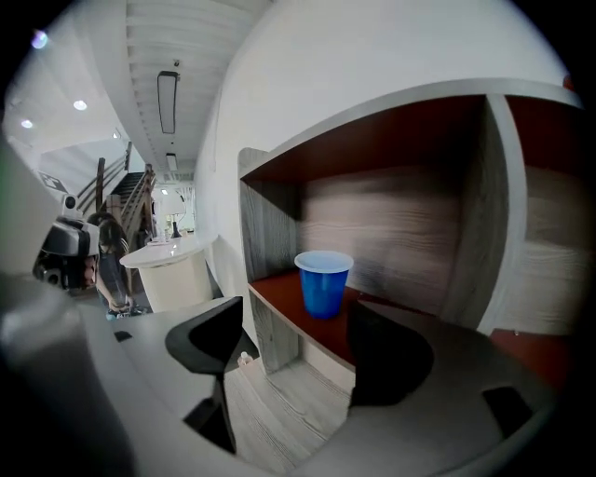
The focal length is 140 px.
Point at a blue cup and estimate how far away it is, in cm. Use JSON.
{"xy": [313, 262], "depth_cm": 19.3}
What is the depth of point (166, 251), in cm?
55.7
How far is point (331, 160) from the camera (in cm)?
16.0
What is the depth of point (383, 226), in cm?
18.6
